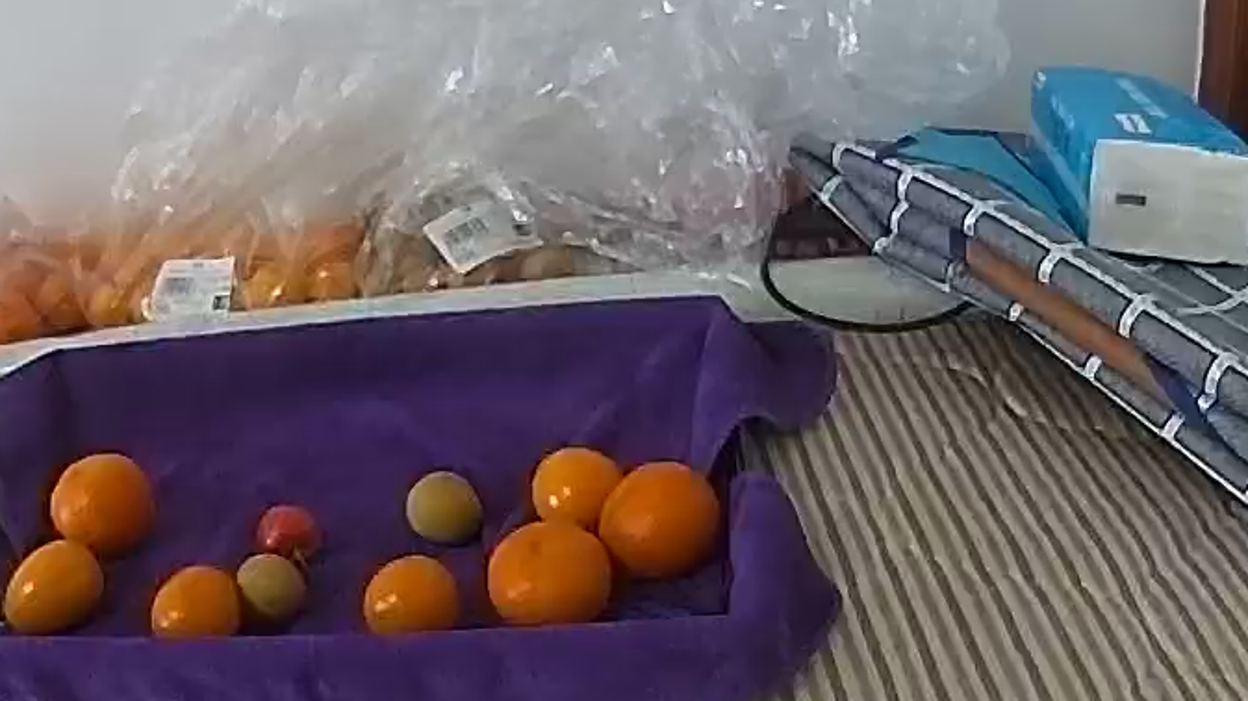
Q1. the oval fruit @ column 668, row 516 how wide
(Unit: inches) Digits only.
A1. 1.6

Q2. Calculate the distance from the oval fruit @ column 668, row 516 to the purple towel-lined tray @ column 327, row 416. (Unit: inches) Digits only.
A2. 7.6

